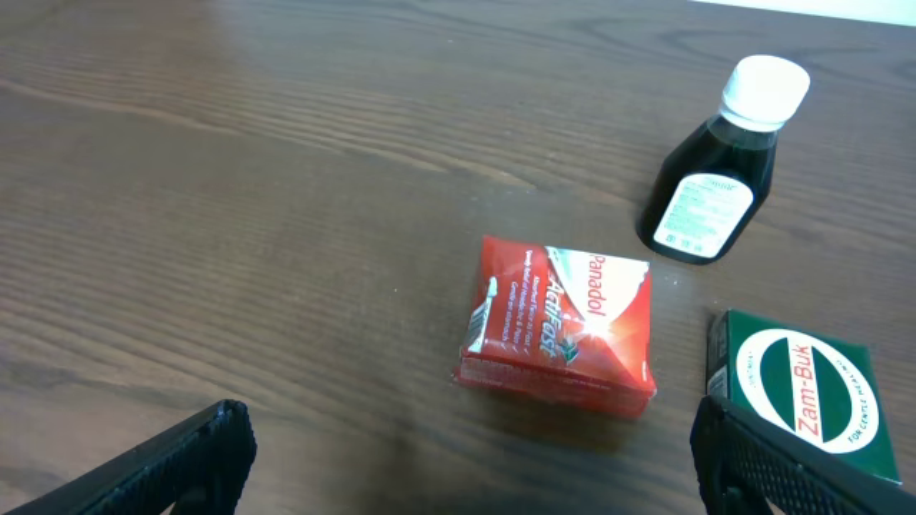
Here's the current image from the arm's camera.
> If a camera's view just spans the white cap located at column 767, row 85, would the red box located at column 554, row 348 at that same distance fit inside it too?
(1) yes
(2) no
2
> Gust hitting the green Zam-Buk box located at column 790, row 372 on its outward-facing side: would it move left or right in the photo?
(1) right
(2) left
2
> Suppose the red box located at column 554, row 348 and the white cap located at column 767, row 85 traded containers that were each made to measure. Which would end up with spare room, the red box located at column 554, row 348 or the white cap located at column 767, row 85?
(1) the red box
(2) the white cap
2
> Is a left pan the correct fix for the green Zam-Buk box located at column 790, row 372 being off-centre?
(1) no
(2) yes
1
